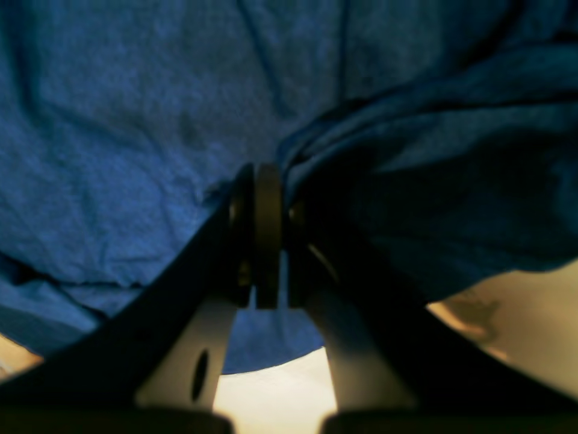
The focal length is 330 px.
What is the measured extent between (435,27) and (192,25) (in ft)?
0.236

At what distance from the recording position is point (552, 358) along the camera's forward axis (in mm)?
148

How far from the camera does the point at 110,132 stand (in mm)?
135

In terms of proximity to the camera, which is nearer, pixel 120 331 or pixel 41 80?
pixel 120 331

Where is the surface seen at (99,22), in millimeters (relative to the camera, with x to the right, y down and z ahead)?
(-65, -67, 110)

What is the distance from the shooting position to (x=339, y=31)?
91mm

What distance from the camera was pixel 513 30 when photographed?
0.263ft

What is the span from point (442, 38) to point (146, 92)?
0.100 metres

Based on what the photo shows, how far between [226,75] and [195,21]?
0.018 meters

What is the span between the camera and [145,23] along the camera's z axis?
0.107 m

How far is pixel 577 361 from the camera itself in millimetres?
145

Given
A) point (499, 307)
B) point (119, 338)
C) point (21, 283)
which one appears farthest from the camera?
point (21, 283)

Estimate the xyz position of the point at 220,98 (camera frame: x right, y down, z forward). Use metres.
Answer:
(-0.025, -0.042, 0.116)

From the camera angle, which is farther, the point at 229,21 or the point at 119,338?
the point at 229,21

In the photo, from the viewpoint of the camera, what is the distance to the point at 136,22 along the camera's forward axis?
0.107 m

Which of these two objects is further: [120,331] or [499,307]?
[499,307]

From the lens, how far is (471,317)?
0.147 metres

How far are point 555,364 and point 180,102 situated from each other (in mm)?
194

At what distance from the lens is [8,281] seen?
23.3cm

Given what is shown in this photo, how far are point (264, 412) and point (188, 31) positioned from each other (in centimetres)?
27.9

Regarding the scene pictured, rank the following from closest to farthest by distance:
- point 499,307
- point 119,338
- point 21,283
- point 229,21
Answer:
1. point 119,338
2. point 229,21
3. point 499,307
4. point 21,283

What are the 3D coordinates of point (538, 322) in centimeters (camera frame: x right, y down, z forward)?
(10.2, 4.3, 13.9)
